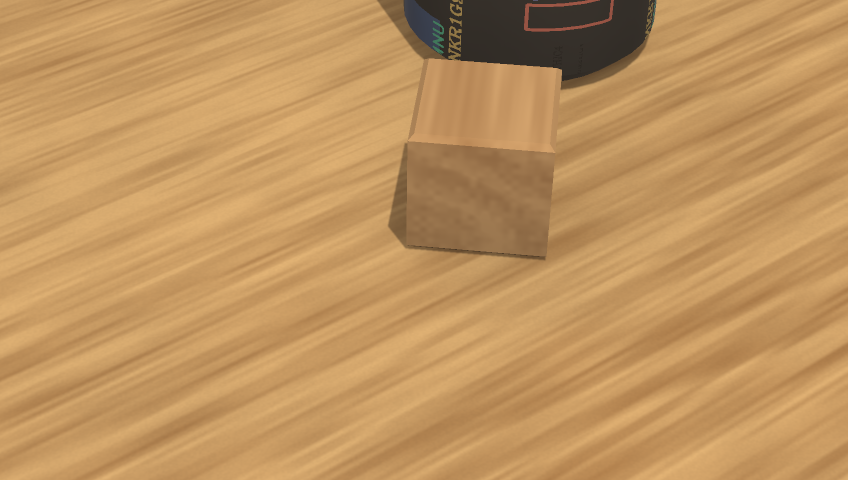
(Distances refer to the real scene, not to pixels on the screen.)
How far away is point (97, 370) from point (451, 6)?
0.141m

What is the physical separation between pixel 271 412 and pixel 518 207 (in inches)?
3.00

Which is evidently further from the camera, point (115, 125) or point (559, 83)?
point (115, 125)

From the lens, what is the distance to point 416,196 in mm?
371

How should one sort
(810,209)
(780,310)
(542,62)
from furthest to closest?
(542,62)
(810,209)
(780,310)

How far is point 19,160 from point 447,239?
11.4 cm

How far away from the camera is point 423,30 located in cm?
43.8

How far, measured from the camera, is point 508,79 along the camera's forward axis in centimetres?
37.9

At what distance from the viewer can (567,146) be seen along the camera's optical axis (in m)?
0.415

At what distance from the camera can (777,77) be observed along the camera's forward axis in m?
0.441

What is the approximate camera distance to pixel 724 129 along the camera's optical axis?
42.2 cm

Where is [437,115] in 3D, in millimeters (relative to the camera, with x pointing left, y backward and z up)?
(-3, -367, 29)

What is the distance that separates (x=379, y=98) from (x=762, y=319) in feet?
0.406

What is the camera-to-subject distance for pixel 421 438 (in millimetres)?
335

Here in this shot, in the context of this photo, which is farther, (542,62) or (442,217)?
(542,62)

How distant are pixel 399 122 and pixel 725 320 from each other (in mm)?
106

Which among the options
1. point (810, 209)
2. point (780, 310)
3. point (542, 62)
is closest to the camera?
point (780, 310)

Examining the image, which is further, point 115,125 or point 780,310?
point 115,125

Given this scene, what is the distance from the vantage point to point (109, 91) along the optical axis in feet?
1.412

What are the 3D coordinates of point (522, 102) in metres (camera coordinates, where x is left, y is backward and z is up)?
(-0.023, -0.372, 0.032)

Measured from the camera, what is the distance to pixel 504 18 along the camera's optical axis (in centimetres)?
41.8

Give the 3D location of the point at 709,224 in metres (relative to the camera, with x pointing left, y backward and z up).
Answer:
(-0.070, -0.391, 0.004)

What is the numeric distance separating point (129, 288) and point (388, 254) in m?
0.061
